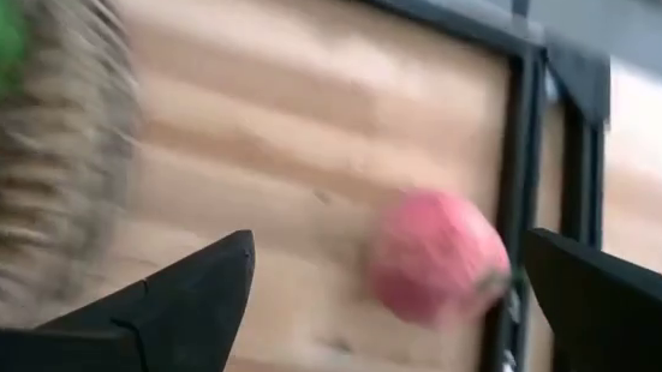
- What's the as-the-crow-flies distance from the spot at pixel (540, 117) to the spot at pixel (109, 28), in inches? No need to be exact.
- 12 in.
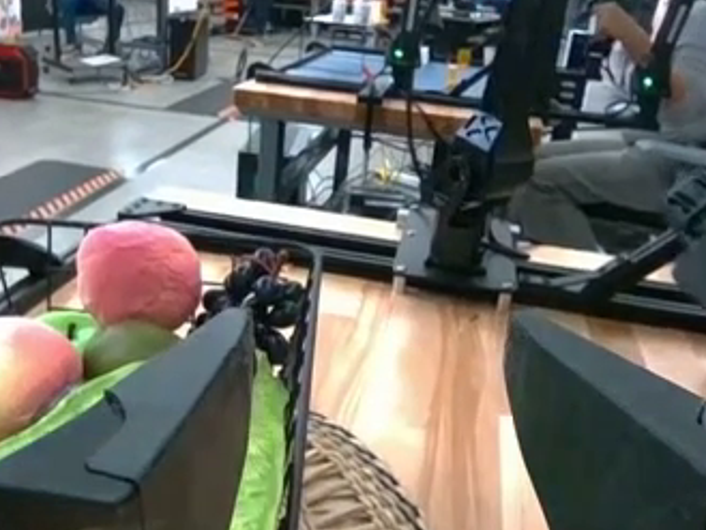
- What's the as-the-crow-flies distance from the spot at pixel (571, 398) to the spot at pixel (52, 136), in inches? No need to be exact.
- 171 in.
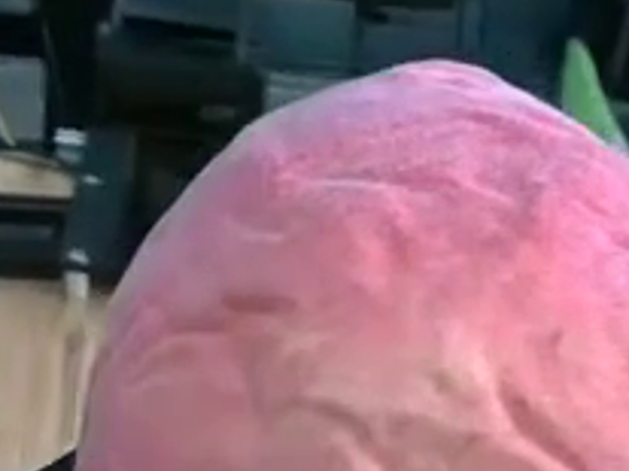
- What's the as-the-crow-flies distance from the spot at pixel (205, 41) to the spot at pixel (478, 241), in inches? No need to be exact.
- 19 in.
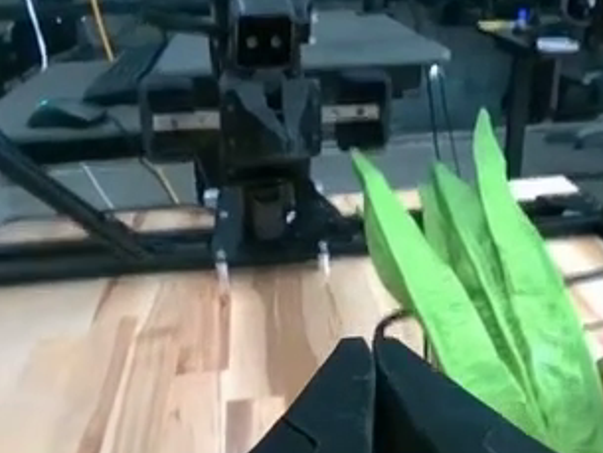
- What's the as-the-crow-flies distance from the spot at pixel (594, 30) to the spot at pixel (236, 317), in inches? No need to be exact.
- 78 in.
